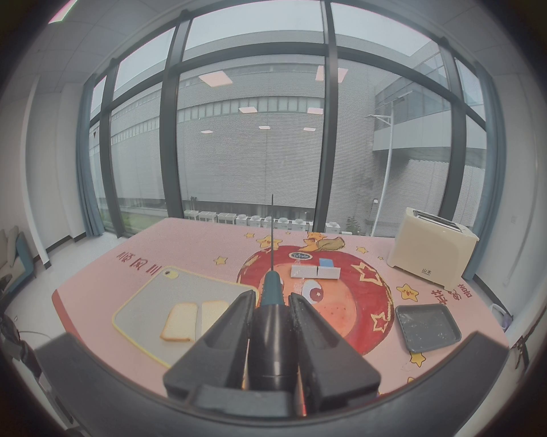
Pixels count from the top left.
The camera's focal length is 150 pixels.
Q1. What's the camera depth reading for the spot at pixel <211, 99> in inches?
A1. 40.9 in

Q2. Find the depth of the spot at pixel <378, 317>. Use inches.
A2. 8.3 in

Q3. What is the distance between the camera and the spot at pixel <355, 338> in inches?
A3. 7.2 in

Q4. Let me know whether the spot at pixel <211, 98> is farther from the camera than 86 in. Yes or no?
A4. no

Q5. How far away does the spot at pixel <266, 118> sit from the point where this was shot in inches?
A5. 41.9 in

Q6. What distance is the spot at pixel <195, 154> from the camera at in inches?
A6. 49.4 in

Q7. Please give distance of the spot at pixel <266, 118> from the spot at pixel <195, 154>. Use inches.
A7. 29.2 in

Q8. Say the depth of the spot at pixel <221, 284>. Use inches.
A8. 11.6 in

